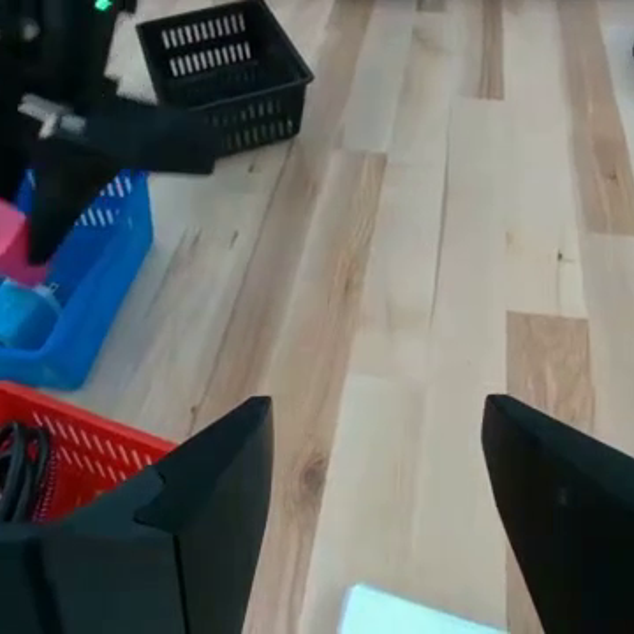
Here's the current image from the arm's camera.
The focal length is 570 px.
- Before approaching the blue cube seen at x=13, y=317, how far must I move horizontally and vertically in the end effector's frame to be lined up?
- 0.191 metres to the left, 0.051 metres down
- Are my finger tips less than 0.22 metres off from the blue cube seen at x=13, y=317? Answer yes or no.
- No
